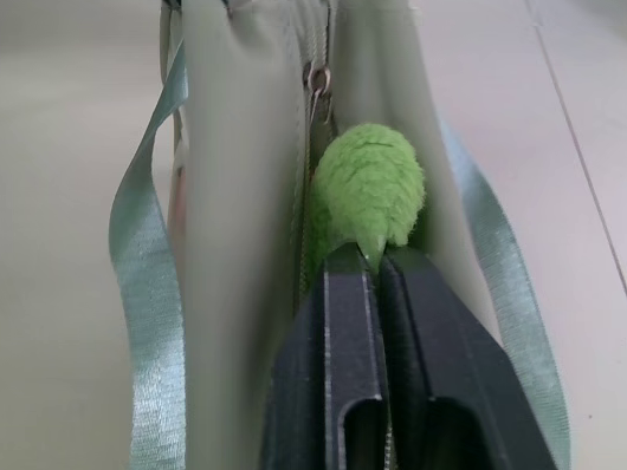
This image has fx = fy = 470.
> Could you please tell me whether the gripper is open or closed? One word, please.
Closed
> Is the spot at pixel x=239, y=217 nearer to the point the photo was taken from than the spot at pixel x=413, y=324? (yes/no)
no
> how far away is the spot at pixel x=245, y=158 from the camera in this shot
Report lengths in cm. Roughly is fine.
10 centimeters
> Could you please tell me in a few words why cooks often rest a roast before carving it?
To keep the meat juicy
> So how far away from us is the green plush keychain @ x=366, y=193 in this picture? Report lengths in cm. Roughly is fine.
9 centimeters
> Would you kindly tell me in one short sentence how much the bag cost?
I can't tell the bag's price from the photo.
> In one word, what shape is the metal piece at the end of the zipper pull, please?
Ring
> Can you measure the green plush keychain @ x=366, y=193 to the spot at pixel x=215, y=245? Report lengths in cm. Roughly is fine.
3 centimeters
